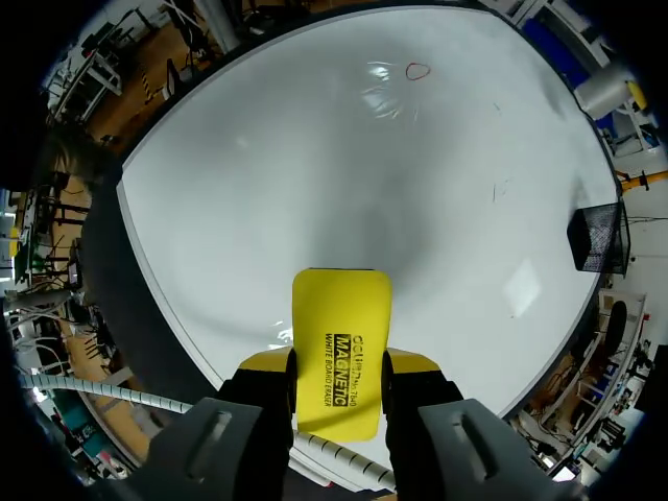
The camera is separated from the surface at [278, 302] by 17.4 cm.
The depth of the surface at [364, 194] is 17.3 cm.
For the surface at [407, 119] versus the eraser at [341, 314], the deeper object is the surface at [407, 119].
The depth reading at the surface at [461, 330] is 17.6 cm.
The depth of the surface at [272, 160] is 17.3 cm.
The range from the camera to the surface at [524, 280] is 17.6 cm.
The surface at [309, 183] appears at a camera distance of 17.3 cm.
